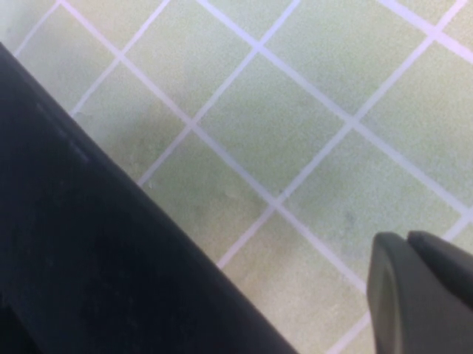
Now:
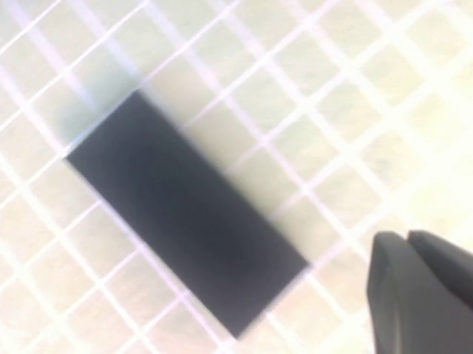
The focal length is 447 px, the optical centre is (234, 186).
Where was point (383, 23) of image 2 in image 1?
out of view
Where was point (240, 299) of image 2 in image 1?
out of view
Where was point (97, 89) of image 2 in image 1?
out of view
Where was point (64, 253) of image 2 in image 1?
out of view
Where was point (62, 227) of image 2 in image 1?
out of view
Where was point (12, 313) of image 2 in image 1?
out of view
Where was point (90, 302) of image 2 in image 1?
out of view
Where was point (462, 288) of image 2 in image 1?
on the gripper
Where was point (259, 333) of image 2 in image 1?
out of view
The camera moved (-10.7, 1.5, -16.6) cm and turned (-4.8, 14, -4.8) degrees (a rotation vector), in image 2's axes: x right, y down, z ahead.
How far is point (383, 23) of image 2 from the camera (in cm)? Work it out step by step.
Same point in image 1: out of view, so can't triangulate
Estimated depth ≈ 34.7 cm
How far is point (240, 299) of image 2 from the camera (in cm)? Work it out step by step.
Same point in image 1: out of view, so can't triangulate
Estimated depth ≈ 30.0 cm
